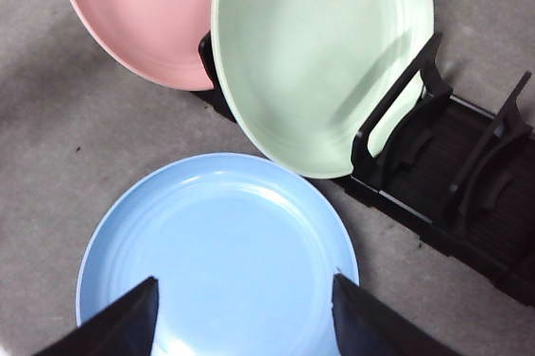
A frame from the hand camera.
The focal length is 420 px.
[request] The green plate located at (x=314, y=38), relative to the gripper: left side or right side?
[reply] Right
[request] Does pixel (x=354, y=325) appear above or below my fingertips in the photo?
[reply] Below
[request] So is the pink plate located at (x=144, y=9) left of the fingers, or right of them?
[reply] Left
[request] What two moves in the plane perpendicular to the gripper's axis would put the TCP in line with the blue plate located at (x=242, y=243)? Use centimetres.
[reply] Left: 0.1 cm / down: 8.7 cm
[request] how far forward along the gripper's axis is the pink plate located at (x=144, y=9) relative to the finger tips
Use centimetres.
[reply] Roughly 27.8 cm
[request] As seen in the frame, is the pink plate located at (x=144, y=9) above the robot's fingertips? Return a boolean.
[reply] True
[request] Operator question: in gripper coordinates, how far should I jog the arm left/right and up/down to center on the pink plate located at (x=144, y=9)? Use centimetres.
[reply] Left: 8.2 cm / up: 8.1 cm
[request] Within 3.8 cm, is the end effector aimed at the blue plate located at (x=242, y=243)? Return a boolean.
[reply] False
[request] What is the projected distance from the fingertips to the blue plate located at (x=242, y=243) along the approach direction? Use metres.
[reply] Roughly 0.187 m
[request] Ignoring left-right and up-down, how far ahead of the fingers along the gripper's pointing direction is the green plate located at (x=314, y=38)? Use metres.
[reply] Roughly 0.223 m
